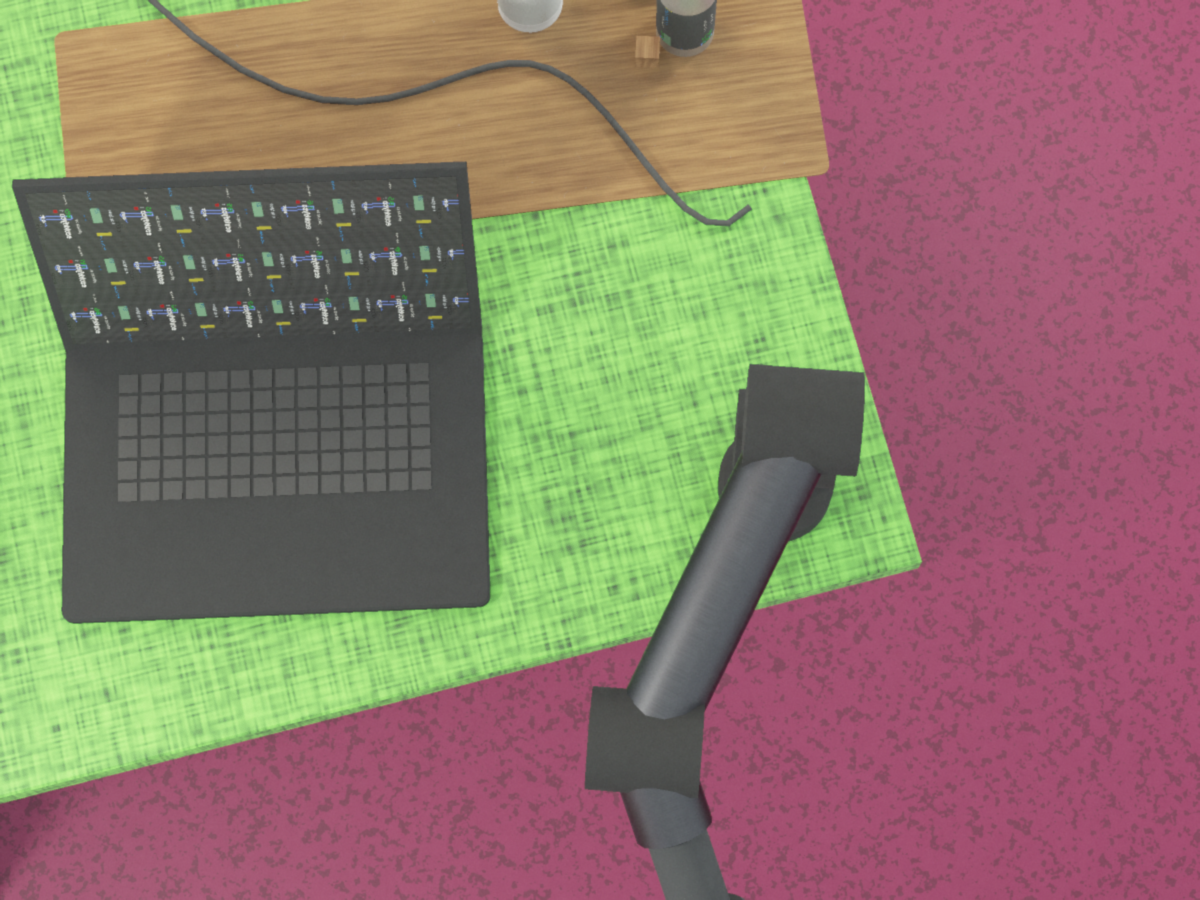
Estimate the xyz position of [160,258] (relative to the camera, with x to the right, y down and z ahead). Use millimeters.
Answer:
(-358, -156, 2080)

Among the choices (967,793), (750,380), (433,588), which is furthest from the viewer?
(967,793)

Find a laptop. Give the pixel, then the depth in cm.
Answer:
(267,390), 217.0 cm

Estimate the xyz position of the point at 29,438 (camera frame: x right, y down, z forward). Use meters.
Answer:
(-0.485, -0.010, 2.173)

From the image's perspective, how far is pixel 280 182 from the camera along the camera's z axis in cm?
200.7

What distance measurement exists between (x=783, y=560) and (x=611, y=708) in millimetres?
400

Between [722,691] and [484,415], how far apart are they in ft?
2.281

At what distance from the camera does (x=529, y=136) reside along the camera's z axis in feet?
7.350

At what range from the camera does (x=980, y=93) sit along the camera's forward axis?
2.935 metres

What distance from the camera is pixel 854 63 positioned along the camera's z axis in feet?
9.665

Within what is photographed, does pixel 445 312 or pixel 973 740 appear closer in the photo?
pixel 445 312

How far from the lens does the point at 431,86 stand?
7.373 feet

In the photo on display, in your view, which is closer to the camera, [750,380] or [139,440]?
[750,380]

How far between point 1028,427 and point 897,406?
0.480 ft

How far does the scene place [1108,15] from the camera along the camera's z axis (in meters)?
2.960

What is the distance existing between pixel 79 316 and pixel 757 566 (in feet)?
2.260

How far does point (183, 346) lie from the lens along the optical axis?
218.1 cm

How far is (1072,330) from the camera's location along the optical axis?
285.9 cm
